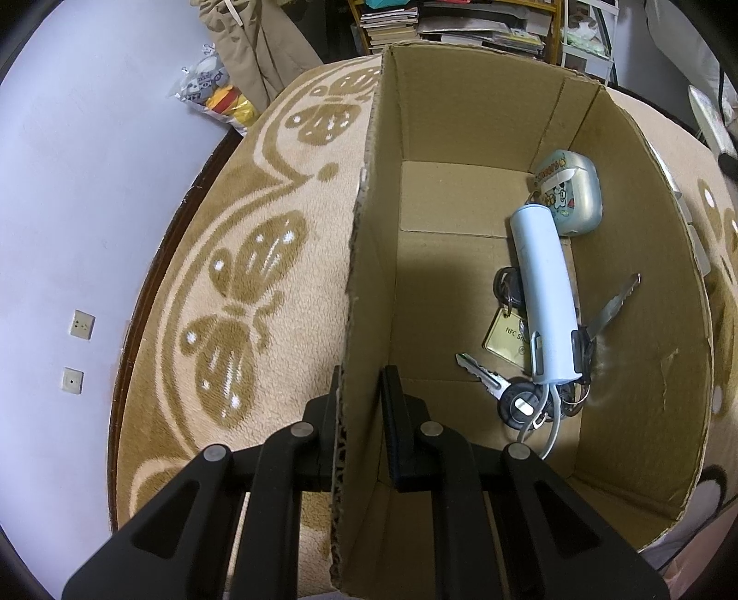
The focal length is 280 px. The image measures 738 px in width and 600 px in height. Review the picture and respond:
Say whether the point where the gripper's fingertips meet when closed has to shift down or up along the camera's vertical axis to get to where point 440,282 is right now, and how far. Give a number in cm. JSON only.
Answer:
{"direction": "up", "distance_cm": 4.7}

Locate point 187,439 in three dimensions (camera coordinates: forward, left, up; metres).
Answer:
(0.202, 0.163, -0.126)

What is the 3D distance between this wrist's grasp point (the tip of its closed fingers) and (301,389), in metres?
0.076

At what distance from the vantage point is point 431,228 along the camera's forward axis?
0.612 ft

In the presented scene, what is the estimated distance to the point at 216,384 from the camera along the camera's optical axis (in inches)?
8.27

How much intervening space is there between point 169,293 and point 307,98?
12.53 inches

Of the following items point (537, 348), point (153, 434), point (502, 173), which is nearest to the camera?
point (537, 348)

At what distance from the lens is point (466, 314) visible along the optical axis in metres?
0.166

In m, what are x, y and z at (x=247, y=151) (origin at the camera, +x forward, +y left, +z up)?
(0.314, 0.153, 0.197)

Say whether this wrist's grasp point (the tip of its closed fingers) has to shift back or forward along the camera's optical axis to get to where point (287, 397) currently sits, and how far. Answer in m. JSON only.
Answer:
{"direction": "forward", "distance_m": 0.058}

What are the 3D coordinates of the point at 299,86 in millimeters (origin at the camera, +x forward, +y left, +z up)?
(354, 106, 347)

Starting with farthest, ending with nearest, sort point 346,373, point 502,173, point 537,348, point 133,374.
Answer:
point 133,374 → point 502,173 → point 537,348 → point 346,373

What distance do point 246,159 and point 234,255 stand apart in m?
0.148

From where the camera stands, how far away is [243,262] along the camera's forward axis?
24.3 centimetres

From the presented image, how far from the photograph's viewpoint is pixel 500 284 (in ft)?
0.538

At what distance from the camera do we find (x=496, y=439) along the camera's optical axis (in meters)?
0.140

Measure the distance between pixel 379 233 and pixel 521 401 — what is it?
0.120 metres

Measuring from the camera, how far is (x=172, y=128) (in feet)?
2.312

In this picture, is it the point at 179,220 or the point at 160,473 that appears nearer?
the point at 160,473

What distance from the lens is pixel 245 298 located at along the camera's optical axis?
22.8cm

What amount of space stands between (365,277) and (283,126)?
1.085 ft

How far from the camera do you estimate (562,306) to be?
12.4cm

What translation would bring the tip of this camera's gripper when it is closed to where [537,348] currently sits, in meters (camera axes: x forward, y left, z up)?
(0.000, -0.092, 0.010)

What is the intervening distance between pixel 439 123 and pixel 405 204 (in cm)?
6.5

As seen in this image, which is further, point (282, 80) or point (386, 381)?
point (282, 80)

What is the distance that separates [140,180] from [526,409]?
44.12 inches
